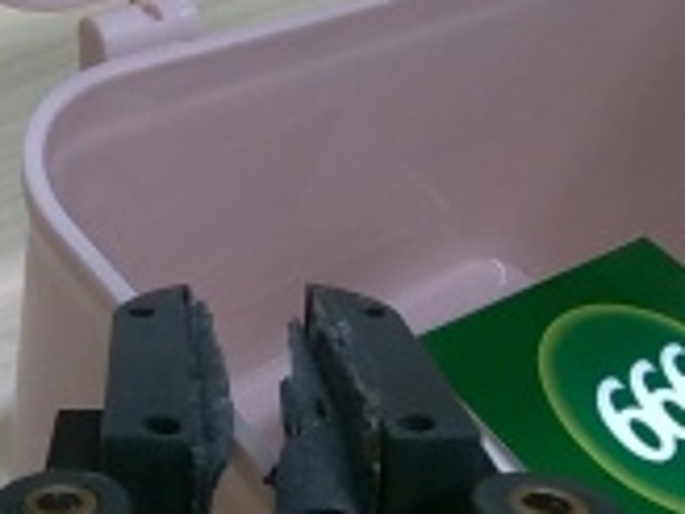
1. Depth reading at the spot at (532, 428) in millimetres? Number only.
185
2. If I'm looking through this camera, how far away is the spot at (215, 148) in millimetres? Number only.
177
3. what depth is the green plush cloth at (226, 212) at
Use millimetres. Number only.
Not in this picture
4. Find the green pack. Give the pixel, then the depth in millimetres.
(670, 419), 199 mm
